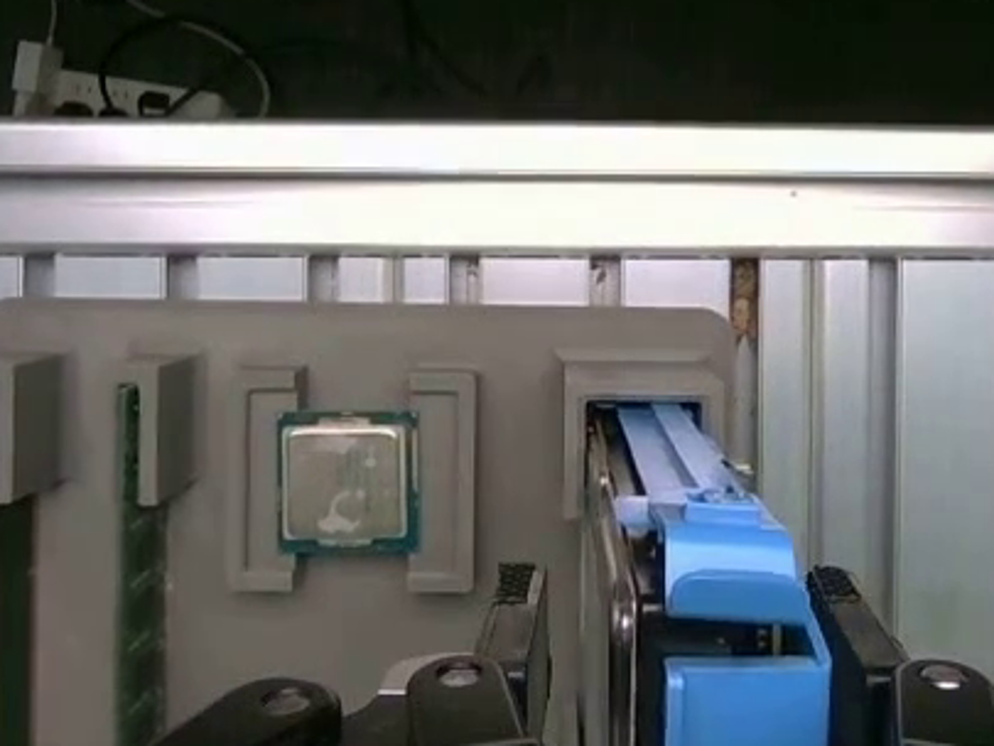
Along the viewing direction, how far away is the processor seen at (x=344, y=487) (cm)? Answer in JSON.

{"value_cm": 25.2}

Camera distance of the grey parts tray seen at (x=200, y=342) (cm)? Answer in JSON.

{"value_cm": 26.0}

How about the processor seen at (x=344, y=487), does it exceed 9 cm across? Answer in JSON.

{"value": false}

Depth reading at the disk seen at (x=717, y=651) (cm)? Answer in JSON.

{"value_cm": 12.2}

